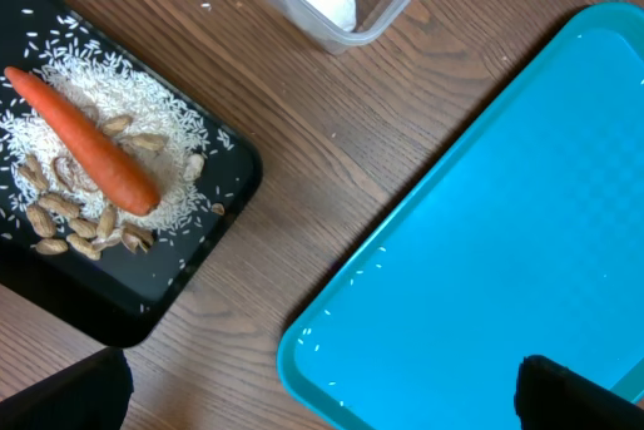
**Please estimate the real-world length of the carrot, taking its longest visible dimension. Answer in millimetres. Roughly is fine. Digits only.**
130

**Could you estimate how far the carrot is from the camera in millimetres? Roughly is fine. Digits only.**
277

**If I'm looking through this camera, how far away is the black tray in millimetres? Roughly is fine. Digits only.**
328

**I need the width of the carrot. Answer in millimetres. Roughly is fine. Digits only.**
24

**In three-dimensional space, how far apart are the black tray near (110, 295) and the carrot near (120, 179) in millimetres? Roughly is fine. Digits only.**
107

